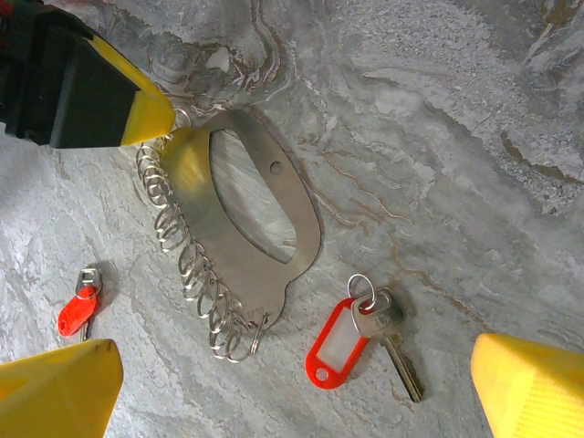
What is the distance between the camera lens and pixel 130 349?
0.775ft

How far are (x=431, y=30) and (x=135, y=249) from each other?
0.232 m

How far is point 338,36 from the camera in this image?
0.216 meters

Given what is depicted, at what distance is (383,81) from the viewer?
7.81 inches

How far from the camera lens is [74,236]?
0.280 meters

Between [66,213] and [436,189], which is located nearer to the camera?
[436,189]

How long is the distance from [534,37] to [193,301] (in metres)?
0.232

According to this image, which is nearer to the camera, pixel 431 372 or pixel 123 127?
pixel 431 372

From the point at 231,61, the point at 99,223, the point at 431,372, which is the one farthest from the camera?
the point at 99,223

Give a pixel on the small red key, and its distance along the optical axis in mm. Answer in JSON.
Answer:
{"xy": [76, 313], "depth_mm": 255}

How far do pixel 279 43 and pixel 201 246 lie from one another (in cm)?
14.2

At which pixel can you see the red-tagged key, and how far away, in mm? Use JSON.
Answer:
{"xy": [360, 338], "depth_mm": 175}

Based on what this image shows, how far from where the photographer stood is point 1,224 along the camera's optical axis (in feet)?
1.066

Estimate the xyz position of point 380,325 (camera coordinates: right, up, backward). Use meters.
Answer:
(0.043, -0.051, -0.173)

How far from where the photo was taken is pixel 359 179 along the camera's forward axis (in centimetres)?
19.3

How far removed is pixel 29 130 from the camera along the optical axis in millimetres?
192

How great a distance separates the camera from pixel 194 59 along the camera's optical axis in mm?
262

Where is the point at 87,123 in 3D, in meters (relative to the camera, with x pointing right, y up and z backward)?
(-0.113, 0.053, -0.194)

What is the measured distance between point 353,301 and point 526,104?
125mm

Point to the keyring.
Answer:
(189, 174)
